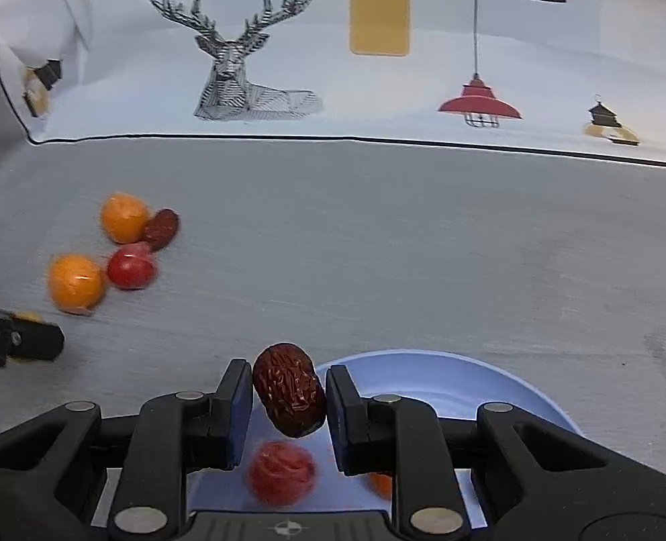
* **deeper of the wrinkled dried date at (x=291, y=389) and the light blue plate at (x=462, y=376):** The light blue plate
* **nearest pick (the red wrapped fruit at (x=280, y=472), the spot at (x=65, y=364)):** The red wrapped fruit at (x=280, y=472)
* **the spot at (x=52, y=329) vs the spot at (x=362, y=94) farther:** The spot at (x=362, y=94)
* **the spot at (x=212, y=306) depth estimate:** 30.5 centimetres
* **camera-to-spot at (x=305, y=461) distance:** 21.4 centimetres
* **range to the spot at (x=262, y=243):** 34.2 centimetres
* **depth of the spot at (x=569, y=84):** 45.2 centimetres
